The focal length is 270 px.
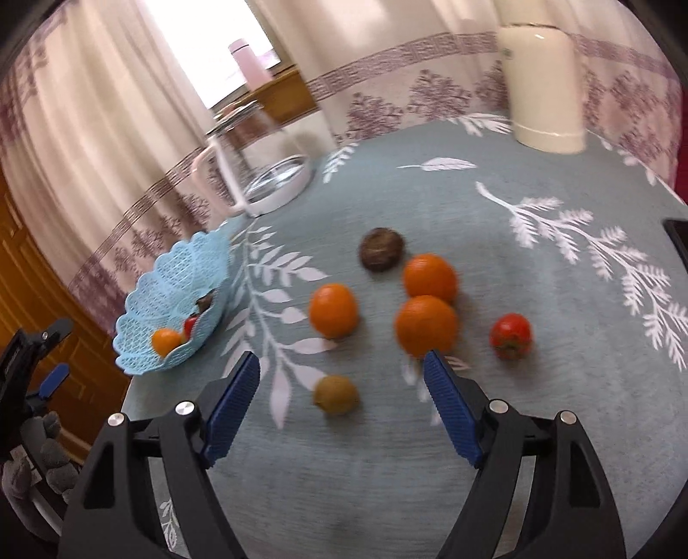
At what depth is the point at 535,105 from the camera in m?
0.216

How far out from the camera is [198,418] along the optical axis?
6.6 cm

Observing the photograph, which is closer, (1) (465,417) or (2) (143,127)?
(1) (465,417)

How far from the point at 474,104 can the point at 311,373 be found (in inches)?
22.44

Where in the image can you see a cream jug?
[544, 86]

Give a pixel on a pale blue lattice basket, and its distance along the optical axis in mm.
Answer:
(171, 274), 351 mm

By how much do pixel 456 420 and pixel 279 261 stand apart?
0.271 meters

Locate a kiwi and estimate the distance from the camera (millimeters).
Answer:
[336,394], 150 millimeters

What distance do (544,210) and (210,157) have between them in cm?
46.4

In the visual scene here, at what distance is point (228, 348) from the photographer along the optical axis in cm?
24.8

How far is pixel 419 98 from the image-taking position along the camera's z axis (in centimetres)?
44.4

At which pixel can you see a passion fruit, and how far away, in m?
(381, 249), 0.221 m

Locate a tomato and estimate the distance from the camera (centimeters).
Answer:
(511, 330), 12.5 centimeters

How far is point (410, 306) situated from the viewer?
0.503 ft

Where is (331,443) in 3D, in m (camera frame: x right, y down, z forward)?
(-0.007, 0.102, 0.146)

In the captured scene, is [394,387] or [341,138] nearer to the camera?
[394,387]

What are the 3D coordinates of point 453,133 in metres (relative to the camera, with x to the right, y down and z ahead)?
(0.187, -0.250, 0.363)

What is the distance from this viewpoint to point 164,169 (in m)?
0.577

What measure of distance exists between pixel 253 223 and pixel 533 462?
0.473 meters

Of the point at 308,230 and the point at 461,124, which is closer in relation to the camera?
the point at 308,230

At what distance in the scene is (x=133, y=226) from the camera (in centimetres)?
65.7

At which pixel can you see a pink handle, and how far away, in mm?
[203,182], 367 mm

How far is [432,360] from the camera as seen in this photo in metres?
0.105
